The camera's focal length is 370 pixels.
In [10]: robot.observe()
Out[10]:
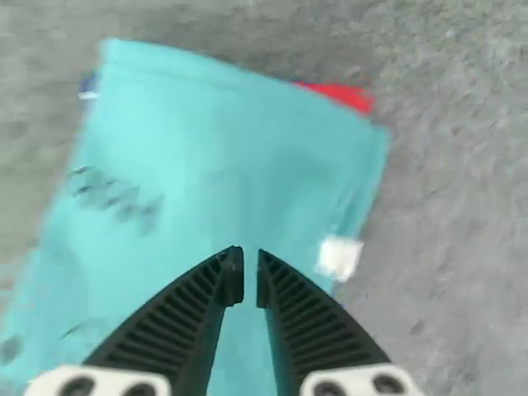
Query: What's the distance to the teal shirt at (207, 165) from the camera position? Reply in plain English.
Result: The camera is 0.166 m from the teal shirt at (207, 165).
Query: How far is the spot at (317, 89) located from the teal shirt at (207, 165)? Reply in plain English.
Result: Around 0.095 m.
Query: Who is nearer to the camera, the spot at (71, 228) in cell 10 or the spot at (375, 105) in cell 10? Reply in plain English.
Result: It looks like the spot at (71, 228) in cell 10 is nearer.
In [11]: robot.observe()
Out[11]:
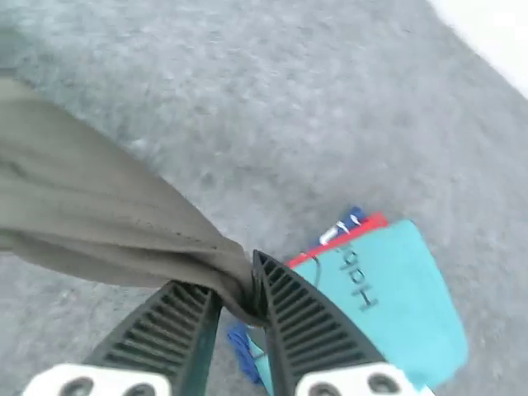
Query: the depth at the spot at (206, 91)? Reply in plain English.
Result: Roughly 0.323 m from the viewpoint.
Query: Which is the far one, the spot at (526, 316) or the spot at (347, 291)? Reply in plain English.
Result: The spot at (526, 316) is the farther one.
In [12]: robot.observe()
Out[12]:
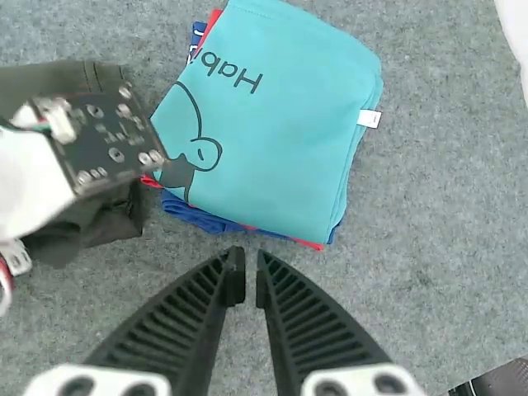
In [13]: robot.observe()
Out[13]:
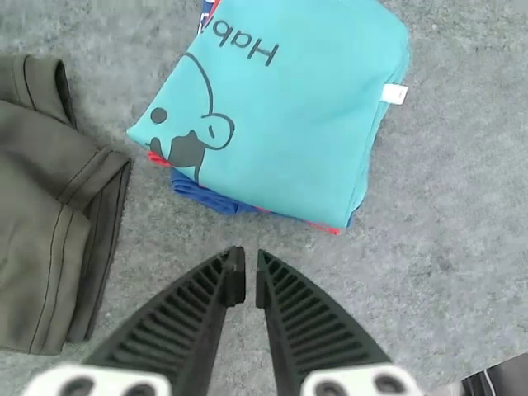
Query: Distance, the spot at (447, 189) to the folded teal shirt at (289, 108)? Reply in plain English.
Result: Close to 0.184 m.
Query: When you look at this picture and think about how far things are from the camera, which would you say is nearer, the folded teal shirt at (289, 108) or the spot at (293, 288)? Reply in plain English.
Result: The spot at (293, 288), I think.
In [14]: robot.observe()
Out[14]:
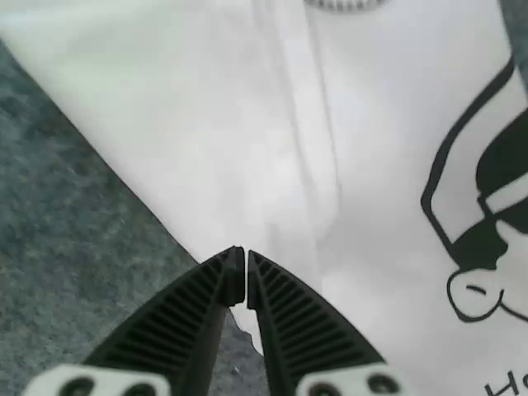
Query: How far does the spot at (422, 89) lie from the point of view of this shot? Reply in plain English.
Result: 0.150 m, roughly.
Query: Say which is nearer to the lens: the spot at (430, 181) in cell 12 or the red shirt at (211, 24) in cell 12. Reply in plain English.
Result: Pretty sure it's the red shirt at (211, 24) in cell 12.
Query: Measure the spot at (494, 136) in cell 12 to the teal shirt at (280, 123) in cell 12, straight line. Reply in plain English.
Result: It's about 0.265 m.
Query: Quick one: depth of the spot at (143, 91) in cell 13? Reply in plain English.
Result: The camera is 0.278 m from the spot at (143, 91) in cell 13.
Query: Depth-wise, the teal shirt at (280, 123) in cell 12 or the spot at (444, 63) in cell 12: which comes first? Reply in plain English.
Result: The teal shirt at (280, 123) in cell 12 is nearer the lens.
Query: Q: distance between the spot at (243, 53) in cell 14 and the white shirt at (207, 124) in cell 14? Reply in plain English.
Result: Best guess: 0.031 m.
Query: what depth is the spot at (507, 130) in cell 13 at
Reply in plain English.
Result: 0.353 m, roughly.
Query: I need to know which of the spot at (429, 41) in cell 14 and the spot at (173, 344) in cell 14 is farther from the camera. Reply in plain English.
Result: The spot at (429, 41) in cell 14 is more distant.
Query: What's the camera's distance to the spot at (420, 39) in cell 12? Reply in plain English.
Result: Around 0.383 m.
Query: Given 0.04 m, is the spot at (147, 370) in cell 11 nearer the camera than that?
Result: Nope
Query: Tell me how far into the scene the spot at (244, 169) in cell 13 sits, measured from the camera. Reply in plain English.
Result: It's roughly 0.226 m from the lens.
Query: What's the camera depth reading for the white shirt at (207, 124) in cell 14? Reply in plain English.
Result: Maybe 0.153 m.
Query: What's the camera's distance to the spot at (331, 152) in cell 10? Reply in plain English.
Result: About 0.161 m from the camera.
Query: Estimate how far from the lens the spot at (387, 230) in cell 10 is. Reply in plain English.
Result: It's about 0.240 m away.
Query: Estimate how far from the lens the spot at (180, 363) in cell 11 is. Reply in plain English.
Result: It's roughly 0.083 m from the lens.
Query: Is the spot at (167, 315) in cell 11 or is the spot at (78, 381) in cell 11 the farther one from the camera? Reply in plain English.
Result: The spot at (167, 315) in cell 11 is the farther one.
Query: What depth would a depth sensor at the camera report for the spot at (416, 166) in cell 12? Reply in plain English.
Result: Depth: 0.360 m.
